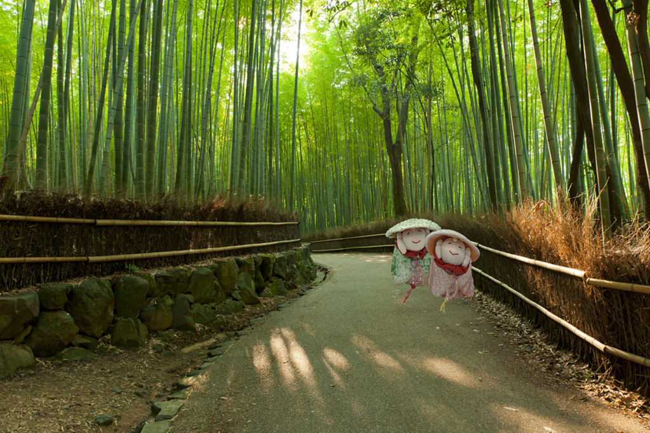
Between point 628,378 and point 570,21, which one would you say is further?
point 570,21

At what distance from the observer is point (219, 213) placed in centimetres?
399

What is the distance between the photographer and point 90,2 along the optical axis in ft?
16.8

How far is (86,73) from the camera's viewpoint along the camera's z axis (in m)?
5.01

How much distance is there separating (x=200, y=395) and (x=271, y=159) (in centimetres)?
502

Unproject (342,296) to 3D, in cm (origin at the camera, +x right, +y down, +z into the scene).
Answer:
(18, 82, 412)

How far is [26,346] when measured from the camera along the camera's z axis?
2.08 meters

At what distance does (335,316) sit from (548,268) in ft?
5.52

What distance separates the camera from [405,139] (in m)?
9.38

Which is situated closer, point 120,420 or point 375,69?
point 120,420

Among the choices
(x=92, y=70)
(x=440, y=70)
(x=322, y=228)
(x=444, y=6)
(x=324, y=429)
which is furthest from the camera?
(x=322, y=228)

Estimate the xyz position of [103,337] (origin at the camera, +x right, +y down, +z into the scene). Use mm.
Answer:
(-1377, 750, 2482)

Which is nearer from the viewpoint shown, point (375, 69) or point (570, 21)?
point (570, 21)

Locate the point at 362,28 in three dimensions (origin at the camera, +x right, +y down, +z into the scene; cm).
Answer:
(71, -359, 764)

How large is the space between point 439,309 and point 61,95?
4.08m

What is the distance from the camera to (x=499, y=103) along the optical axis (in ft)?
13.1

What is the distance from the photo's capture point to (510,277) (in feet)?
10.0

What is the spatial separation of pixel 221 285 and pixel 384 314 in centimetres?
155

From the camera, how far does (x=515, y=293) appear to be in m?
2.91

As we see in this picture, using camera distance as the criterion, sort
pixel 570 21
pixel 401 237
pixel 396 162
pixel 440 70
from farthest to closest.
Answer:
1. pixel 396 162
2. pixel 440 70
3. pixel 570 21
4. pixel 401 237

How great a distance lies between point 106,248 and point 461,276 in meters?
2.32

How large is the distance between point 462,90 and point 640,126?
10.5 ft

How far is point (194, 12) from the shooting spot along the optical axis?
18.6 feet
